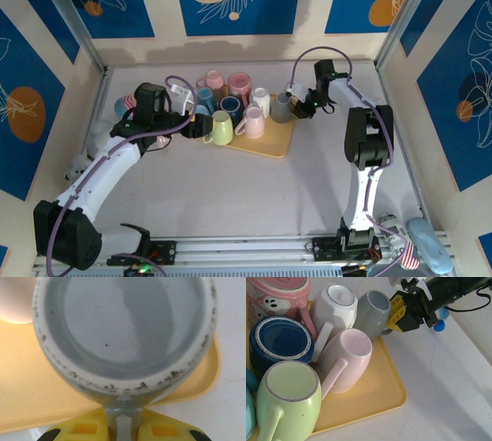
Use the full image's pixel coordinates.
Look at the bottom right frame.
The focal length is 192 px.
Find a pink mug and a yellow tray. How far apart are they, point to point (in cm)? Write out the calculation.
Pink mug: pixel (275, 289), depth ≈ 24.2 cm
Yellow tray: pixel (386, 396), depth ≈ 39.2 cm
Offset across the image ≈ 21.9 cm
Depth offset = 39.2 - 24.2 = 15.0 cm
Distance = √(offset across the image² + depth offset²) = √(21.9² + 15.0²) = 26.5 cm
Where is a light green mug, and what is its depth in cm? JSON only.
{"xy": [287, 406], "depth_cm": 19.7}
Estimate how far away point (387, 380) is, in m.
0.412
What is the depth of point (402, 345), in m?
0.485
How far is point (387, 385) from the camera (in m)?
0.406
